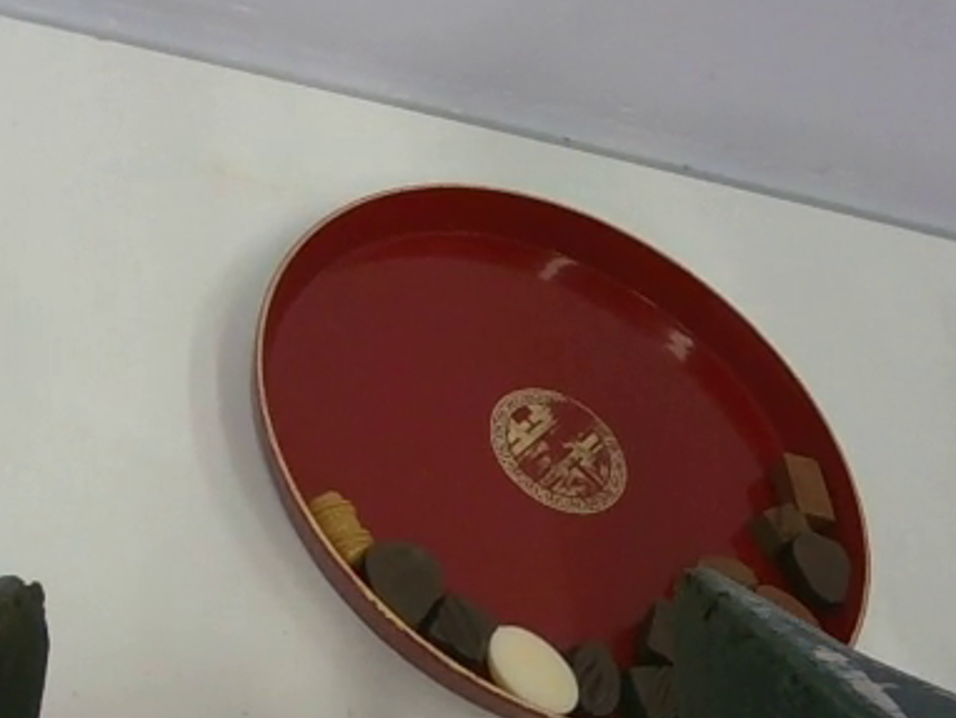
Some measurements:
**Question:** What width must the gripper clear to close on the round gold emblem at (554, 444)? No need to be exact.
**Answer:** About 7 cm

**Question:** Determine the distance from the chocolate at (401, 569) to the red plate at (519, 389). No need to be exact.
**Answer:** About 14 cm

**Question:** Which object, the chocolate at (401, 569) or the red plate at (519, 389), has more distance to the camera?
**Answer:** The red plate

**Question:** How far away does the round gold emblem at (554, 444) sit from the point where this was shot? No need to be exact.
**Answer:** About 50 cm

